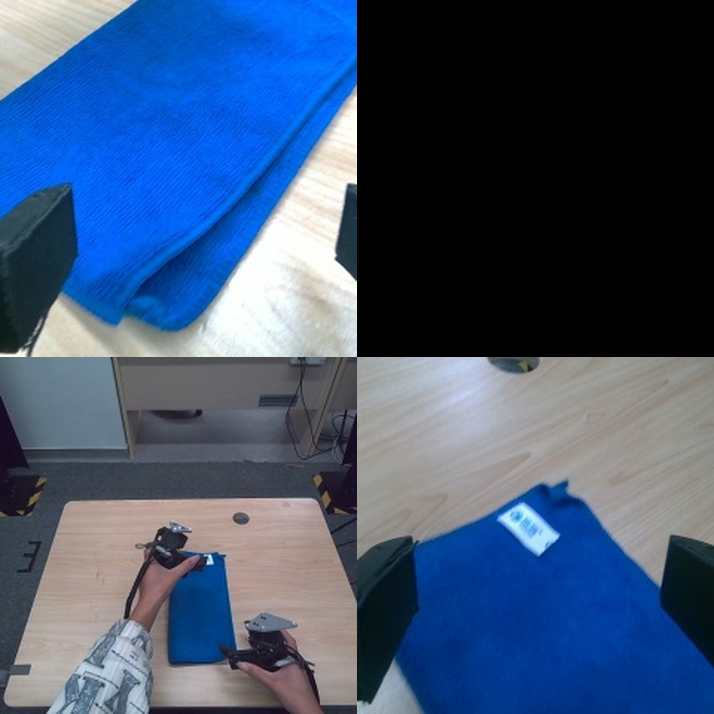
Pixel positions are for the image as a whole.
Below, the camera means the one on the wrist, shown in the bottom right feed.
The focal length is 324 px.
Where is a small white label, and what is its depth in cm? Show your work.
Pixel: (528, 527)
Edge pixels: (509, 510), (548, 546)
Size in the image = √((548 - 509)² + (546 - 510)²) = 53 px
Real size ≈ 3.4 cm
Depth = focal length · real size / size in the image = 324 · 3.4 / 53 = 20.8 cm
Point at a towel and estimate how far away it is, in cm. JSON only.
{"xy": [539, 618], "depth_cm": 18.0}
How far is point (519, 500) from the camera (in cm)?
21.0
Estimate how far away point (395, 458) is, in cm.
22.6
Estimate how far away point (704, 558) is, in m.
0.081
